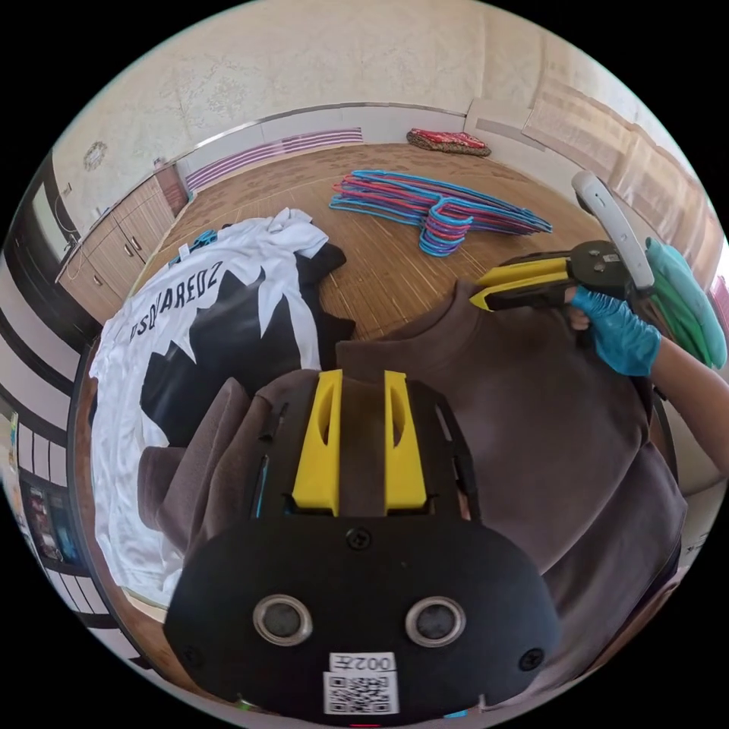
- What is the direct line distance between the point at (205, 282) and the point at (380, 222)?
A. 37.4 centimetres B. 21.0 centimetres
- A
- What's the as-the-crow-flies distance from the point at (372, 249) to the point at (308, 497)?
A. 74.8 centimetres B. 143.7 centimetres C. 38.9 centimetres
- C
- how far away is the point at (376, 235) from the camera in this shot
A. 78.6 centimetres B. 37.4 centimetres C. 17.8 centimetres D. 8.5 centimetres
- B
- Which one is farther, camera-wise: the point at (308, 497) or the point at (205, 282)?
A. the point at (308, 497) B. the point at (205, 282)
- B
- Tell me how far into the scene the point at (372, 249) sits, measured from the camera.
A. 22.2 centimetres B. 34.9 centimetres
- B
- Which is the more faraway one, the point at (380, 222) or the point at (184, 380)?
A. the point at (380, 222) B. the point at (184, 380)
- A
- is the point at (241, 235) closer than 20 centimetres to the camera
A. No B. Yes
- A
